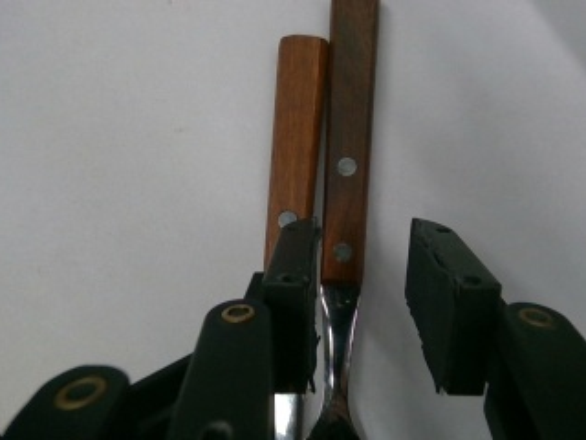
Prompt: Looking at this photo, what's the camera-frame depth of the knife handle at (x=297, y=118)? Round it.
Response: 0.13 m

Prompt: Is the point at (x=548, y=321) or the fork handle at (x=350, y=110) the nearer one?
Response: The point at (x=548, y=321)

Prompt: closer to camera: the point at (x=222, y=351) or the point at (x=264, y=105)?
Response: The point at (x=222, y=351)

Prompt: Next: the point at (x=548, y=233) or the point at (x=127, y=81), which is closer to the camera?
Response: The point at (x=548, y=233)

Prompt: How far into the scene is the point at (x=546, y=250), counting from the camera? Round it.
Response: 0.12 m

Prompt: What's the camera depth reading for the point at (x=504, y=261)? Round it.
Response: 0.12 m

